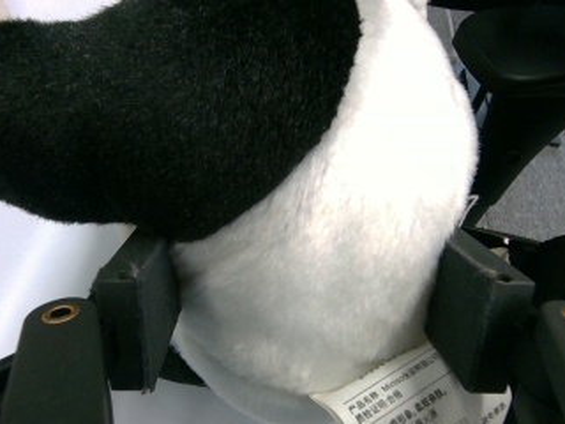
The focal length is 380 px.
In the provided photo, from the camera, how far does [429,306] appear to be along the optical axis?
0.294 feet

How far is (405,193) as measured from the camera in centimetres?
8.0

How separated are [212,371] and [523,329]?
0.227 feet

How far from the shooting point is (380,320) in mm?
84

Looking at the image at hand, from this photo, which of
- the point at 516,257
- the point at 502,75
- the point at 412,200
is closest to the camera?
the point at 412,200

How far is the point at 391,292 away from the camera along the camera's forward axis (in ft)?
0.27

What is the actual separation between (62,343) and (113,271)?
1.6 centimetres

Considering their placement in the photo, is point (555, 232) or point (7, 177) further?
point (555, 232)

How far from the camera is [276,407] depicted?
0.09 m

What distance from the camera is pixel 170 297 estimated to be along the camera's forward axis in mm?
84

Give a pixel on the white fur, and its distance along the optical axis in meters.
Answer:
(327, 272), 0.078 meters

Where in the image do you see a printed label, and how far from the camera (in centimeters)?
[405,398], 8.3 centimeters

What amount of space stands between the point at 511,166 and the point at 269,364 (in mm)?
458

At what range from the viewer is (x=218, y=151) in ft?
0.22

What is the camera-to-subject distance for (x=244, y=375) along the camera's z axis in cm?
9.0

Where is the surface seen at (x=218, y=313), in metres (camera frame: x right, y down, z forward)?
(-0.015, 0.023, 0.086)

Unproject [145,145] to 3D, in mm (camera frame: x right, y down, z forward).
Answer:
(-24, -12, 66)

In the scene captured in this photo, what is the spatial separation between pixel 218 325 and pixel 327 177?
0.04m

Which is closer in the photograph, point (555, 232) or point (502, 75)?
point (502, 75)
